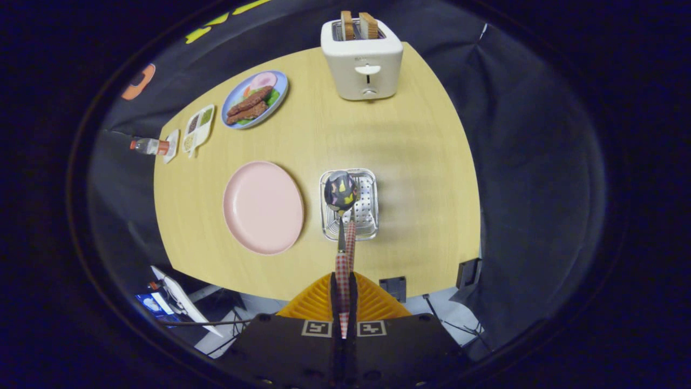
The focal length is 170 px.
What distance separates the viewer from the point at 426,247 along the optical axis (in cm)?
31.2

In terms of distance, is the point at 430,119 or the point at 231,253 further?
the point at 231,253

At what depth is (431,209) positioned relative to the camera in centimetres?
31.4

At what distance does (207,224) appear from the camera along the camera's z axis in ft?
1.16

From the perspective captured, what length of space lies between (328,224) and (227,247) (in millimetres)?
290

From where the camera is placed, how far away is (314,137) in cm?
33.4

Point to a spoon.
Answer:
(340, 190)

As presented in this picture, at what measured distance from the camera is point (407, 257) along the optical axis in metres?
0.31

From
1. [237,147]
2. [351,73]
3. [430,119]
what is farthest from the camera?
[237,147]

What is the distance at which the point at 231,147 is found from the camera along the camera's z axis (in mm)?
348

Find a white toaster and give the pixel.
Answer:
(361, 59)

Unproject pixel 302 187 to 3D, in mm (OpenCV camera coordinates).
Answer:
(-95, -25, 334)

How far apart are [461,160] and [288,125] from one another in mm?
391

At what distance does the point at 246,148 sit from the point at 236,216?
0.601 ft

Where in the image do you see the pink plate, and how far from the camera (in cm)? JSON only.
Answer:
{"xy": [263, 208], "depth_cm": 33.5}

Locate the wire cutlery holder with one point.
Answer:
[367,186]

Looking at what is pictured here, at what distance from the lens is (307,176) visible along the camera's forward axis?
334mm

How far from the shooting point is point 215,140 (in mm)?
351

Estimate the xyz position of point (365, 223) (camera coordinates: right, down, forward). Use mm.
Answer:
(28, 55, 321)

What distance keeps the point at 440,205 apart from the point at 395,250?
5.34 inches
